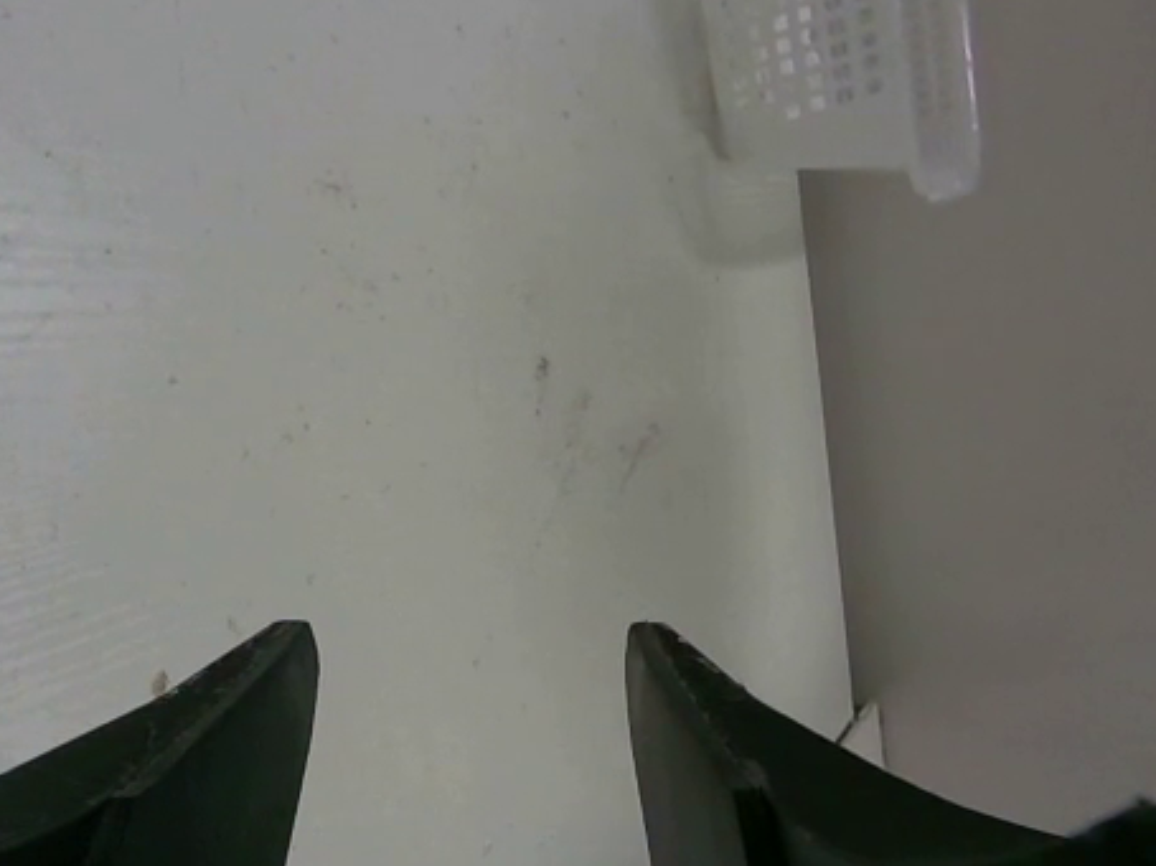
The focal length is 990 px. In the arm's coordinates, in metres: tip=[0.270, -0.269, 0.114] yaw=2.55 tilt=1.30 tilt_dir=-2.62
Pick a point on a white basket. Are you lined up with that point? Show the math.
White basket: pixel (834, 11)
Where the gripper would land if lowered vertically: (64, 659)
Offset right in the image ≈ 0.322 m
Offset up in the image ≈ 0.314 m
Image right, in the arm's axes = (cos(yaw), sin(yaw)) = (cos(2.55), sin(2.55)) = (-0.830, 0.558)
Image up, in the arm's axes = (-sin(yaw), cos(yaw)) = (-0.558, -0.830)
Move = offset right * image right + offset up * image up = 0.322 * (-0.830, 0.558) + 0.314 * (-0.558, -0.830) = (-0.442, -0.081) m
Goal = tip + move = (0.270, -0.269) + (-0.442, -0.081) = (-0.172, -0.350) m
Distance to move = sqrt((-0.442)^2 + (-0.081)^2) = 0.449 m
Lined up (within 0.02 m)? 0.449 >= 0.02, so no
